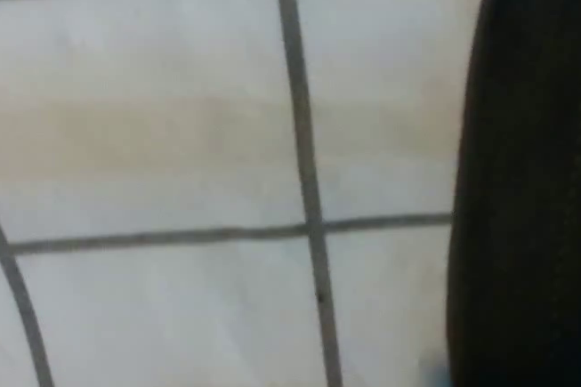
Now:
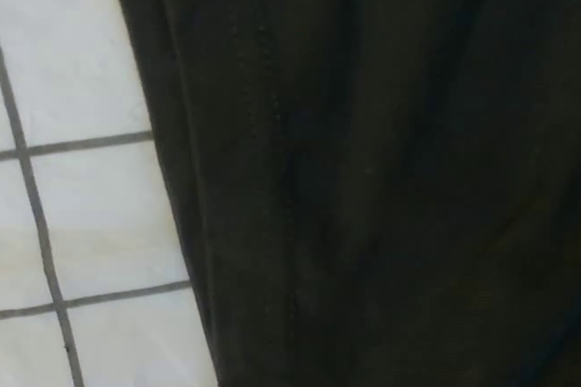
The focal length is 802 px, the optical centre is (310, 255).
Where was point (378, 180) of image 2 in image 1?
out of view
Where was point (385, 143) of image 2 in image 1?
out of view
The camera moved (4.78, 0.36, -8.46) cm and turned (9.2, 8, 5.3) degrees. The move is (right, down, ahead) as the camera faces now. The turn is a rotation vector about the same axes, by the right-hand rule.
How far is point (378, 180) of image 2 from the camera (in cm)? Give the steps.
Match in image 1: out of view, so can't triangulate
Depth by eye ≈ 19.9 cm
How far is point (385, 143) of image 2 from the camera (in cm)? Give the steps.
Match in image 1: out of view, so can't triangulate
Depth by eye ≈ 19.7 cm
